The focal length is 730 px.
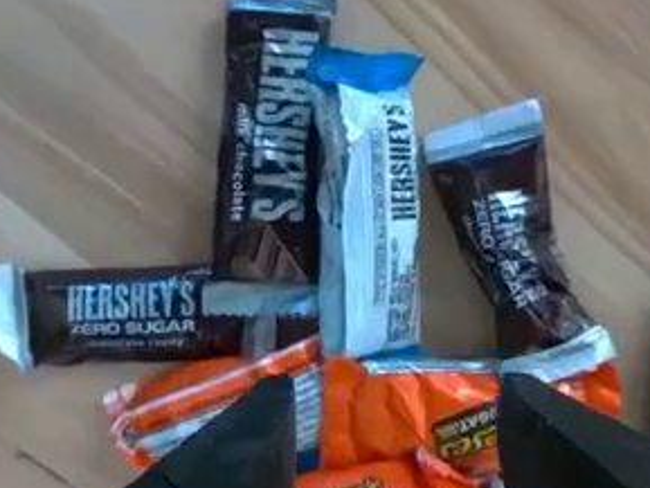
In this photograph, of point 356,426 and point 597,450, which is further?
point 356,426

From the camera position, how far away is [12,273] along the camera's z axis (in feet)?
0.665

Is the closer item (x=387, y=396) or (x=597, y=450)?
(x=597, y=450)

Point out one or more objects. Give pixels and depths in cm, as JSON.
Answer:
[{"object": "white-blue bar", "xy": [369, 212], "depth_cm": 18.8}]

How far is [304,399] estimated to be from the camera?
0.628 feet

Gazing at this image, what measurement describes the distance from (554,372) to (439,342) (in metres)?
0.032

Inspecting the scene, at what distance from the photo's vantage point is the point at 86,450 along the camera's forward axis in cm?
21.4

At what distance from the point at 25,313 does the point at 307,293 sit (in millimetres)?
78

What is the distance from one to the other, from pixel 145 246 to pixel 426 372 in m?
0.086

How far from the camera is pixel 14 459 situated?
0.215m

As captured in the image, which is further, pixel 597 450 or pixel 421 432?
pixel 421 432

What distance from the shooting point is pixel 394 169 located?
0.190 meters

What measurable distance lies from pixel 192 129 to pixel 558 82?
0.337ft

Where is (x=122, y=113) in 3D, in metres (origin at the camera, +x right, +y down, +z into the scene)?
(-0.056, -0.036, 0.206)

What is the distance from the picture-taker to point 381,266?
0.625 feet

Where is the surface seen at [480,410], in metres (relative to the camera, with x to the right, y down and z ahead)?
(0.042, 0.044, 0.192)

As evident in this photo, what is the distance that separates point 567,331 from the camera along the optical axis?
0.194 metres

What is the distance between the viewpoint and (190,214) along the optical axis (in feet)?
0.683
